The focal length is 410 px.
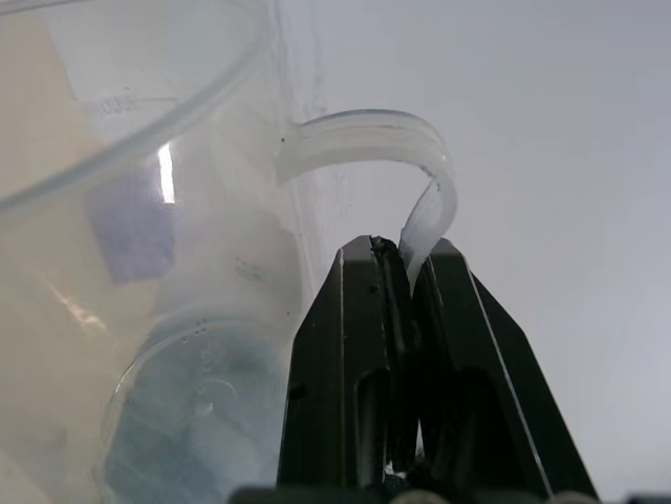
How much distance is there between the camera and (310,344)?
2.43 inches

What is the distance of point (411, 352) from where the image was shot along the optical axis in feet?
0.208

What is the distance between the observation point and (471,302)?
6.5 cm

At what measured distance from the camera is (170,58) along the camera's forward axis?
0.544 ft

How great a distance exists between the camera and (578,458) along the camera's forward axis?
60 mm

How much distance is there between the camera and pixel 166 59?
0.166 metres

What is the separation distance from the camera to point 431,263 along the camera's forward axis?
71mm

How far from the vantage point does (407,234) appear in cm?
7.7
